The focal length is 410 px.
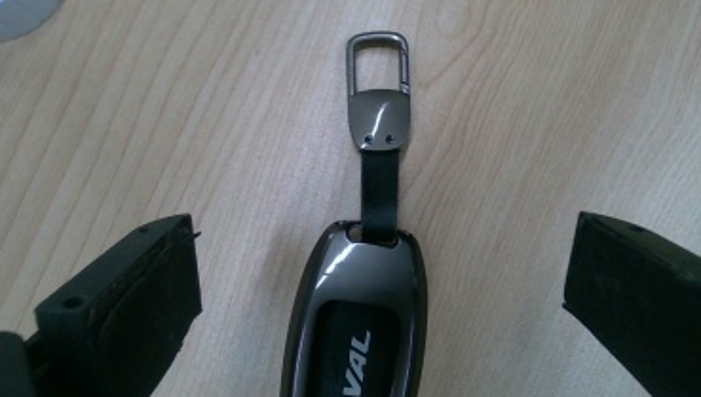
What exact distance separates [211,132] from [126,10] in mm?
57

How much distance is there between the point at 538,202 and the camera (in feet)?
0.451

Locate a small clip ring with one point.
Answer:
(377,56)

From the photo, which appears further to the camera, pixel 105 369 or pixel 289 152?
pixel 289 152

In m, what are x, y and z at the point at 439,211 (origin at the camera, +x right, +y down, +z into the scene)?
(0.030, 0.005, 0.139)

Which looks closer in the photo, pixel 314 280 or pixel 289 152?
pixel 314 280

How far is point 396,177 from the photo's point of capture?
0.132 metres

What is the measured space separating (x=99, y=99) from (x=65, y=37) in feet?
0.093

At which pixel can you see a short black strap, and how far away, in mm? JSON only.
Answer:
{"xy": [377, 194], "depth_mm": 131}

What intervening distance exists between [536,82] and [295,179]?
0.288 feet

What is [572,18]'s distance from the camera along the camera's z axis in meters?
0.143

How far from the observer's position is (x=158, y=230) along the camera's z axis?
0.266ft

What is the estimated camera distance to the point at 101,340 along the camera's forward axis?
5.8cm

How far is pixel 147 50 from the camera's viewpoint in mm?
148

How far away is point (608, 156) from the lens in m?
0.138

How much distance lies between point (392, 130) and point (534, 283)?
68 mm

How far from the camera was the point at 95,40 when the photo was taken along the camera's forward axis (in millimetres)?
149

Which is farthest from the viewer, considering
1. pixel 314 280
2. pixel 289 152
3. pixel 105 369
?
pixel 289 152

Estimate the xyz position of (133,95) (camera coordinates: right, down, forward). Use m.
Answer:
(-0.079, -0.037, 0.147)
